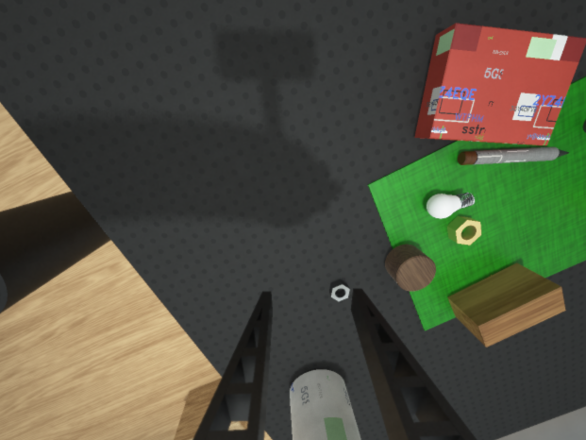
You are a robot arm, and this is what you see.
The distance from the camera to the cylinder at (410, 267) is 0.238 m.
Taking depth into account, the nut at (339, 294) and the marker at (510, 156) are 0.212 m apart.
The depth at the nut at (339, 294) is 0.274 m.
Between the can at (322, 412) and the box at (496, 84), the one that lies farther from the camera is the can.
The block at (507, 303) sits 0.248 m from the camera.
The distance between the camera and the bulb at (448, 204) comes out to 0.224 m.
